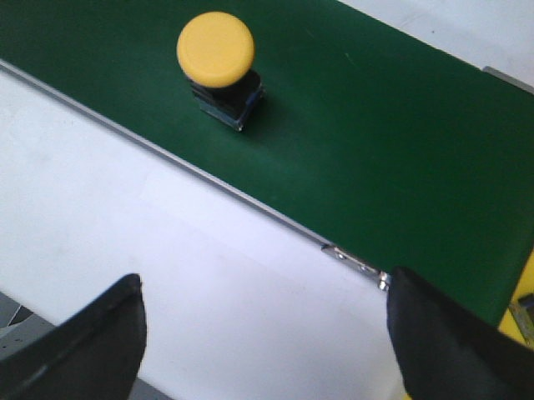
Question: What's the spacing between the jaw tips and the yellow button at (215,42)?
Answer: Around 0.134 meters to the yellow button at (215,42).

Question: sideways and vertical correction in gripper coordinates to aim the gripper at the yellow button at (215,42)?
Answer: You'd move 0.027 meters left and 0.068 meters up.

